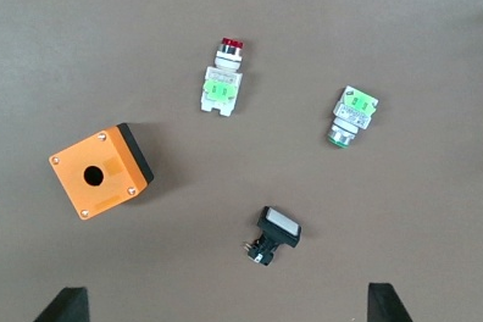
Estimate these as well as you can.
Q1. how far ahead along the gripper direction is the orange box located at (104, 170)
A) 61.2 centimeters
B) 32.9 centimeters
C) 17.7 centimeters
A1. B) 32.9 centimeters

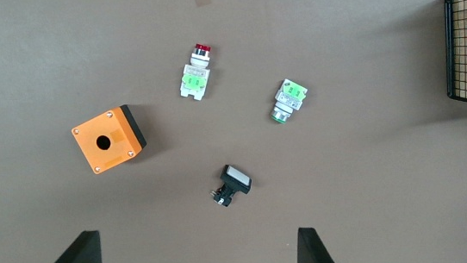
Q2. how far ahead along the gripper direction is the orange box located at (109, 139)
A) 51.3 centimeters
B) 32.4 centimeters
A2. B) 32.4 centimeters

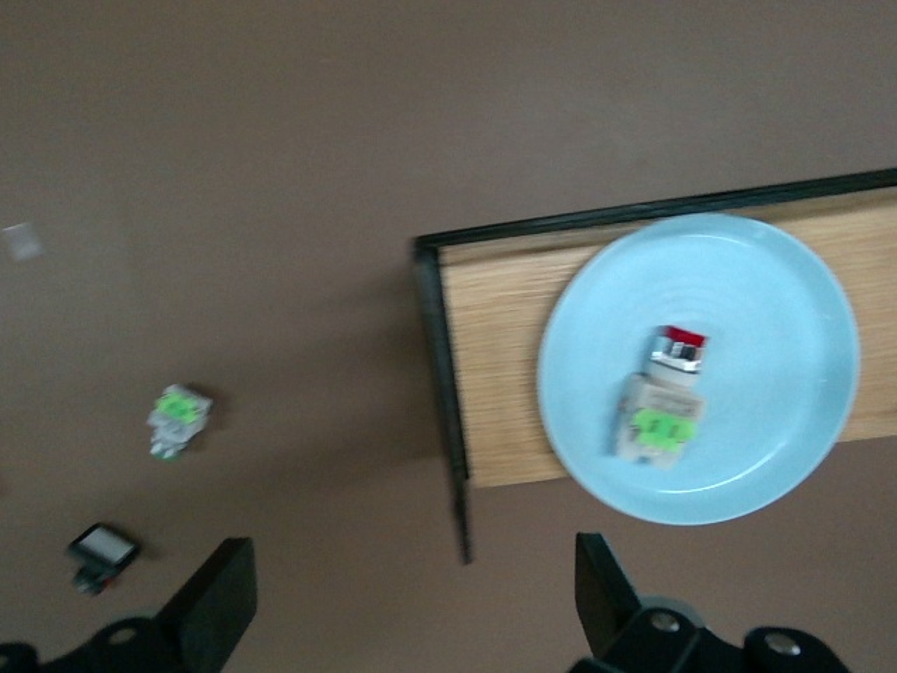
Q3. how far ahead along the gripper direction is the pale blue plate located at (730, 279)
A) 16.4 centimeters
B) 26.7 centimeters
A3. A) 16.4 centimeters

